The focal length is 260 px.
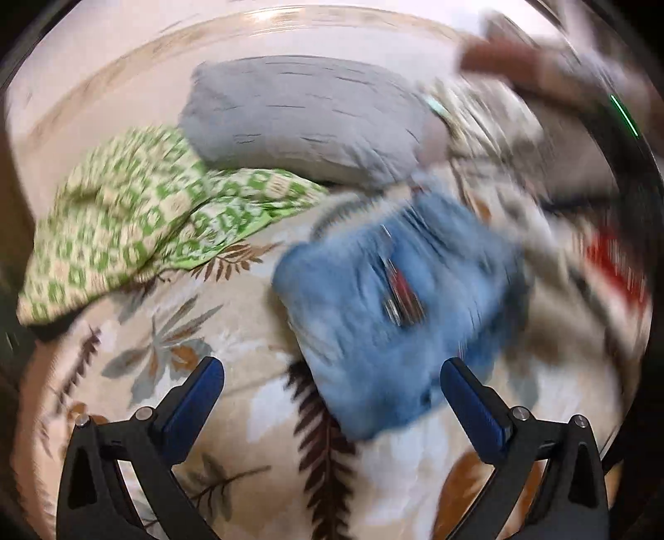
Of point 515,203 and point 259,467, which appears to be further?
point 515,203

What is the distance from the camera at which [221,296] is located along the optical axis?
30.8 cm

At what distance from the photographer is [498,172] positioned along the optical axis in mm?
594

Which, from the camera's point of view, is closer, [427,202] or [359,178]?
[427,202]

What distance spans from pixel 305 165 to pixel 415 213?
0.899ft

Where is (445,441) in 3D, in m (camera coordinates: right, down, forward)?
(0.092, 0.125, 0.161)

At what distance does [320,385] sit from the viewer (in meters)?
0.185

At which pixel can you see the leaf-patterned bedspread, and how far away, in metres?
(199, 332), 0.263 metres

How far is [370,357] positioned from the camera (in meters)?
0.182

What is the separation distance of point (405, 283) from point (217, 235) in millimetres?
311

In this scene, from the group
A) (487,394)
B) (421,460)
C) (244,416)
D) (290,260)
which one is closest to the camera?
(487,394)

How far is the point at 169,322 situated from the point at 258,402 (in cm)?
17.0

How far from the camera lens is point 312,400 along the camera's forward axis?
0.203 meters

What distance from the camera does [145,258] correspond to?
33.2cm

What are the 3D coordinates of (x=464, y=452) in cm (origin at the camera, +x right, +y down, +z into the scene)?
(10.7, 13.3, 15.0)

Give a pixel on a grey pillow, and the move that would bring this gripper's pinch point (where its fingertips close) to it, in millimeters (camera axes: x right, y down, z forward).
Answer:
[299, 121], offset (-60, -355, 290)

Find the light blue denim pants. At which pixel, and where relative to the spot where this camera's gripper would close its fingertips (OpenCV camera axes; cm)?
(386, 316), offset (4.5, -1.0, 7.0)

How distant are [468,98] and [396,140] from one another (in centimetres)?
45.5

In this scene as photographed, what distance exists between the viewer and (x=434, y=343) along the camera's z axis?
17.3cm

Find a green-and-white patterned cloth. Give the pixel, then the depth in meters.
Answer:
(141, 220), 0.310 meters

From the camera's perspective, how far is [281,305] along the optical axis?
0.956ft
